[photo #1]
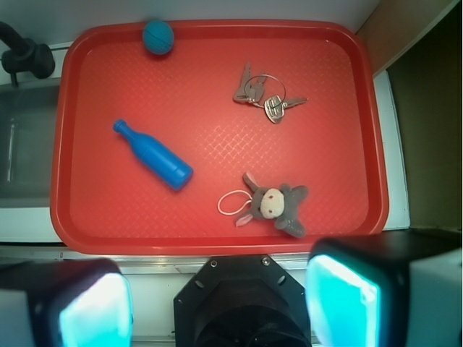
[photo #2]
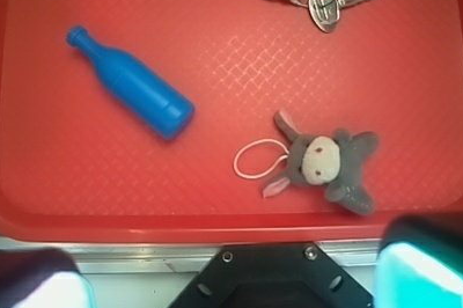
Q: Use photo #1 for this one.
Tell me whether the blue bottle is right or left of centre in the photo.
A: left
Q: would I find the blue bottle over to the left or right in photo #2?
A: left
